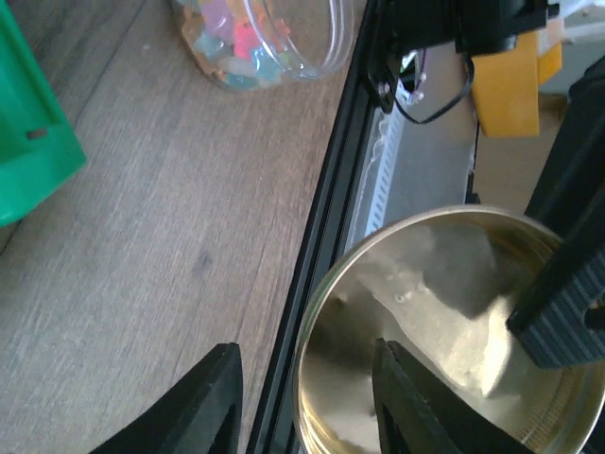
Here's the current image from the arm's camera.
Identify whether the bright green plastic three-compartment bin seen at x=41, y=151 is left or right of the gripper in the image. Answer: left
